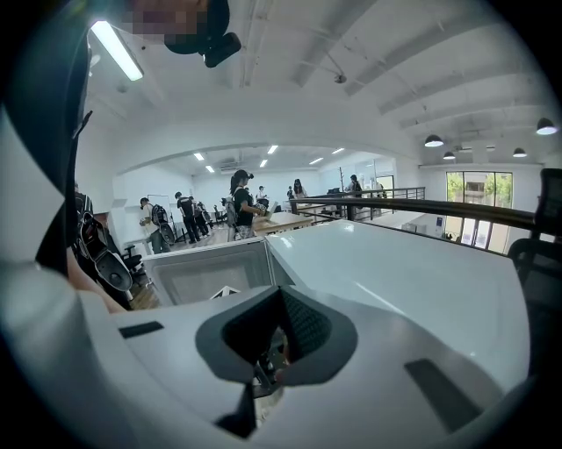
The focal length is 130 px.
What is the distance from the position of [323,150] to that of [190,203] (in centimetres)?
509.2

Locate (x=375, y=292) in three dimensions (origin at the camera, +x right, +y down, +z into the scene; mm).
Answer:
(97, 74, 110)

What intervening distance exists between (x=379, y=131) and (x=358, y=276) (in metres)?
4.814

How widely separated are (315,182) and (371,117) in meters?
2.960

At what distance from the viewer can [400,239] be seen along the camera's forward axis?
0.211m

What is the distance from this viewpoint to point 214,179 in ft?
15.589

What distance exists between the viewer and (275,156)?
4.737m

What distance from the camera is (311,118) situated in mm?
2520

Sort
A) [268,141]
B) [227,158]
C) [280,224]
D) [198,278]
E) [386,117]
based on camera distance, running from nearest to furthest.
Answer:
[198,278] < [280,224] < [268,141] < [386,117] < [227,158]

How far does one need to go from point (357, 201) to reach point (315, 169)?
172.09 inches

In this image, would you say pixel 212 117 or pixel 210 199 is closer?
pixel 212 117

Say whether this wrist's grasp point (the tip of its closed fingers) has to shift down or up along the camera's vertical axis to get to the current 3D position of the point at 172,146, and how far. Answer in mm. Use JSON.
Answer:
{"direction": "up", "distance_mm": 1455}

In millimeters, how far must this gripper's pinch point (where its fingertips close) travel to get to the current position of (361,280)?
105

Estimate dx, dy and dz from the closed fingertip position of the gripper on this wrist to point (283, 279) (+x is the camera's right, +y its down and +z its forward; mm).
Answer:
(12, 108, 242)

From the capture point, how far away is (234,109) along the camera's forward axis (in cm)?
205.4

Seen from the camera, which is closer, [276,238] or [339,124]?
[276,238]

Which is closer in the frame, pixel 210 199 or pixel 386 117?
pixel 386 117

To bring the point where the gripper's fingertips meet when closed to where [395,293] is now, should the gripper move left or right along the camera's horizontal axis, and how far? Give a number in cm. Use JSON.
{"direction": "right", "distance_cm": 12.3}

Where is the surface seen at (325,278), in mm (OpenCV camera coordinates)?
(54, 70, 151)

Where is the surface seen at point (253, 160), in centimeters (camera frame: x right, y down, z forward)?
(-105.2, -228.2, 469.7)

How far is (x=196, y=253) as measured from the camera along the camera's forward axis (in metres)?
0.288

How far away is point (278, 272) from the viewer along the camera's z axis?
0.343 m

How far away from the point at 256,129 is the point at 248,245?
272.5cm

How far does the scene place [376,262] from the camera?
15.9cm

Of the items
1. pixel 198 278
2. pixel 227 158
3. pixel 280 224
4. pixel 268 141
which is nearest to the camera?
pixel 198 278

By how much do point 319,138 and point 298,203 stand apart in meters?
1.652

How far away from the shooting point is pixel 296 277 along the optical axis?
0.176 meters
